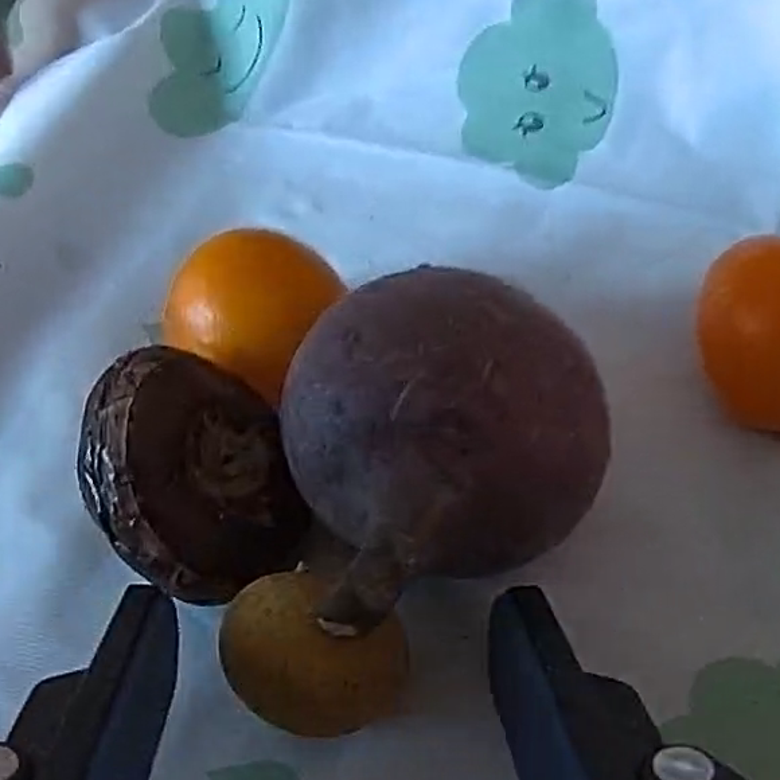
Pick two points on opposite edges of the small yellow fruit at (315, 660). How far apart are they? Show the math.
Real size ≈ 2.8 cm
Edges: (227, 612), (397, 705)
Size in pixels = √((397 - 227)² + (705 - 612)²) = 194 px
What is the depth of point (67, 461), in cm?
15.9
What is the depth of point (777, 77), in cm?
18.6
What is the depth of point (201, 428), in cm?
12.9
